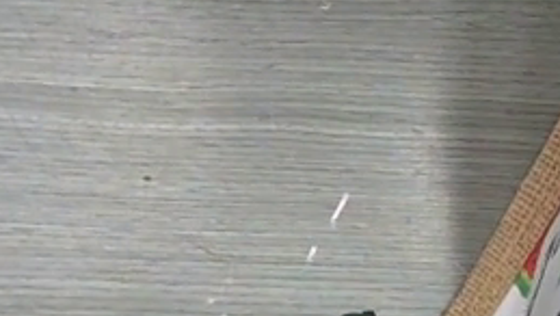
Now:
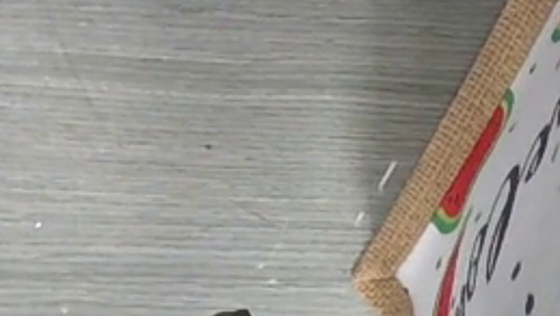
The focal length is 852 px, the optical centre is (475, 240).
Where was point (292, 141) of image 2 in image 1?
[236, 173]
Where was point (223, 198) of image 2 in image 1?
[166, 231]
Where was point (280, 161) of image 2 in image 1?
[223, 193]
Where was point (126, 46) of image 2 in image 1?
[53, 74]
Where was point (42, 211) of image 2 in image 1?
out of view
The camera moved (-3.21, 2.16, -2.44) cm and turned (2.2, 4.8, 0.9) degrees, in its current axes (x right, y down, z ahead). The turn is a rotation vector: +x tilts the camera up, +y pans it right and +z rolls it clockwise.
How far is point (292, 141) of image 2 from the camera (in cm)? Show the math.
Same point in image 1: (236, 173)
Lens distortion: small
With the camera's turn undone = (236, 173) rotated by (-2.2, -4.8, -0.9) degrees = (157, 209)
Parallax in x = 157 - 292 = -135 px
Pixels from centre = 157 - 475 = -318 px
Depth = (focal length * move right - pixels from centre * move ahead) / parallax = (852 * (-3.21) - (-318) * (-2.44)) / (-135) = (-2734.92 - 775.92) / (-135) = -3510.84 / (-135) = 26.0 cm
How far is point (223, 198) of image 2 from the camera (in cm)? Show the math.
Same point in image 1: (166, 231)
Lens distortion: small
With the camera's turn undone = (166, 231) rotated by (-2.2, -4.8, -0.9) degrees = (82, 270)
Parallax in x = 82 - 223 = -141 px
Pixels from centre = 82 - 475 = -393 px
Depth = (focal length * move right - pixels from centre * move ahead) / parallax = (852 * (-3.21) - (-393) * (-2.44)) / (-141) = (-2734.92 - 958.92) / (-141) = -3693.84 / (-141) = 26.2 cm
